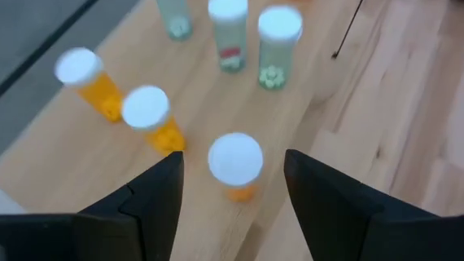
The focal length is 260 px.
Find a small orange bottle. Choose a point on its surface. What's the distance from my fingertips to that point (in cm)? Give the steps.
Where the fingertips would meet: at (233, 162), depth ~ 11.0 cm
Small orange bottle: at (235, 165), depth ~ 12.7 cm
Ahead = object depth - fingertip depth = 12.7 - 11.0 = 1.7 cm
Right of the fingertips ~ 0.3 cm
Down from the fingertips ~ 0.5 cm
Total distance = sqrt(ahead**2 + right**2 + down**2) = sqrt(1.7**2 + 0.3**2 + 0.5**2) = 1.8 cm
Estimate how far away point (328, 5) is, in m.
0.244
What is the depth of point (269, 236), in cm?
29.8
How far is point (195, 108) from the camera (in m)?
0.212
